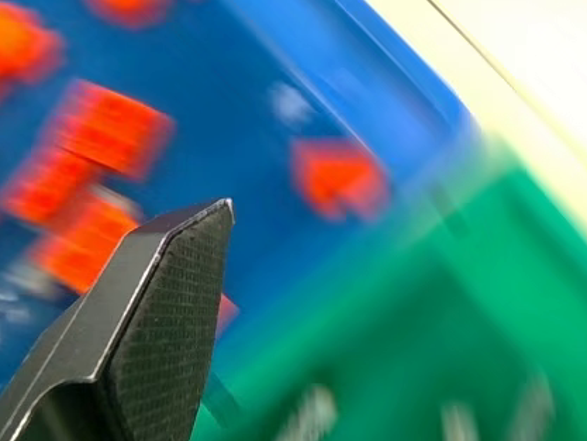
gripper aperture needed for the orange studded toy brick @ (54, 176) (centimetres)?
Close to 3.0 cm.
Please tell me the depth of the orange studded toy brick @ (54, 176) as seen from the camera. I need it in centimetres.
About 21.5 cm from the camera.
